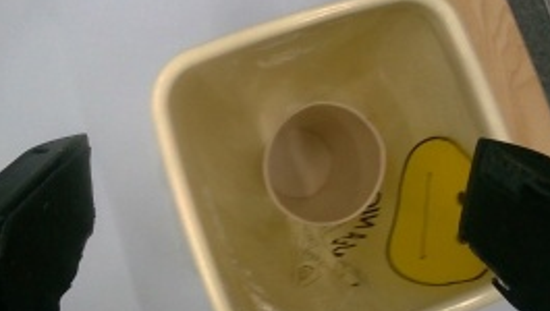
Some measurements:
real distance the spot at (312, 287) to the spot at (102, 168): 18.3cm
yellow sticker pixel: (428, 224)
